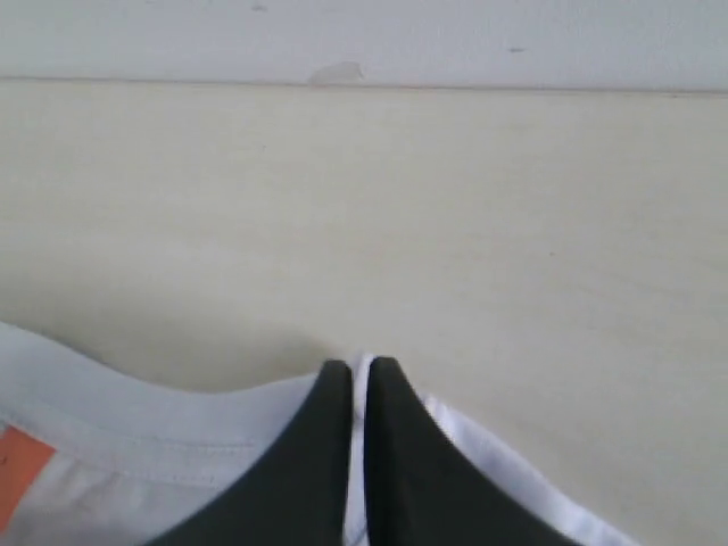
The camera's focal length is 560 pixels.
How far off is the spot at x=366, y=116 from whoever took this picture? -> about 18.6 centimeters
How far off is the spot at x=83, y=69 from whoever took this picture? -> about 22.9 centimeters
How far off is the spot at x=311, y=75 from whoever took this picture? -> about 19.6 centimeters
